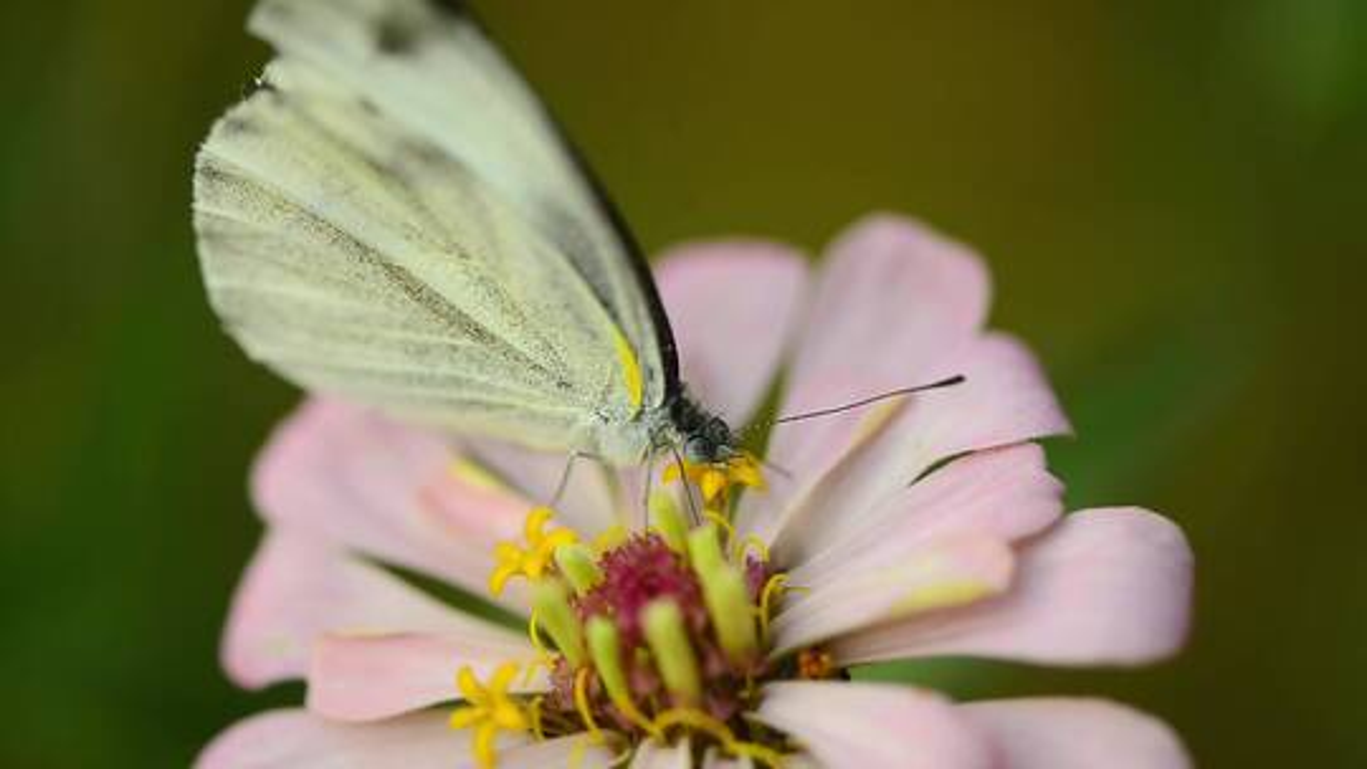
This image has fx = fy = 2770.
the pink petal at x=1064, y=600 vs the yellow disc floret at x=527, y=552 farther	the yellow disc floret
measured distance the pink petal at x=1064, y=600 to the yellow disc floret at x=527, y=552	0.035m
